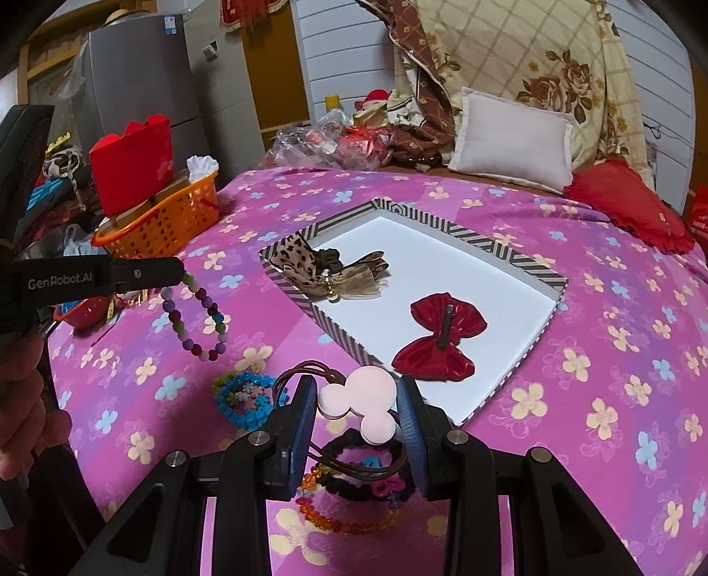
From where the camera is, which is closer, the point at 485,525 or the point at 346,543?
the point at 485,525

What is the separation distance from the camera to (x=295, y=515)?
0.489 ft

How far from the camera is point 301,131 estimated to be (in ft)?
3.004

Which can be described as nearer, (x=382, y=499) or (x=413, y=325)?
(x=382, y=499)

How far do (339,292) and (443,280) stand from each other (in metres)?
0.126

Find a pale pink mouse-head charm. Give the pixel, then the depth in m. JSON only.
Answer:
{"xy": [363, 399], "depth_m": 0.119}

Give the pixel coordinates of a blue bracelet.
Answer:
(244, 399)

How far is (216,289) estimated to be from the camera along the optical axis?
383mm

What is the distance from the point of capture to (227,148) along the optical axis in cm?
149.0

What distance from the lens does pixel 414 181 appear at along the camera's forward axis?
64.1 centimetres

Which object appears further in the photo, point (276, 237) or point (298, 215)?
point (298, 215)

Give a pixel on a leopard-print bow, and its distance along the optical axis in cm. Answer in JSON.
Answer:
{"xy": [303, 262], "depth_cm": 30.8}

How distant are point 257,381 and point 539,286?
330 millimetres

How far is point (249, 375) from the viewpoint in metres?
0.243

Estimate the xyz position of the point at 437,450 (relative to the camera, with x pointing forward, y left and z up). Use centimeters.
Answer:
(6.7, -2.3, -4.5)

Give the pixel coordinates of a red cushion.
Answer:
(624, 211)

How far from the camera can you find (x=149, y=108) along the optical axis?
856 millimetres

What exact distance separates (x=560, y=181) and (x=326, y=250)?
759 mm

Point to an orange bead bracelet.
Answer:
[330, 523]

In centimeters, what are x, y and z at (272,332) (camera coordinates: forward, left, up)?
(30.0, 9.0, -4.8)

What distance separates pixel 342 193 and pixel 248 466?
0.581 metres

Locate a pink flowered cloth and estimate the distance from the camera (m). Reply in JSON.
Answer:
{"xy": [578, 308], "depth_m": 0.266}

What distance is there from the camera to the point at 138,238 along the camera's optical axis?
42.4 cm
